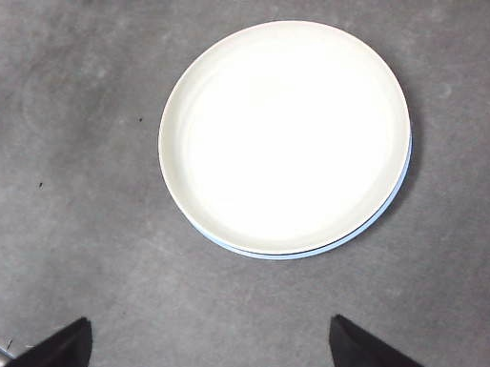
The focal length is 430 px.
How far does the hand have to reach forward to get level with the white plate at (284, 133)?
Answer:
0.286 meters
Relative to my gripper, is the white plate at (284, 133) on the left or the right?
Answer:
right
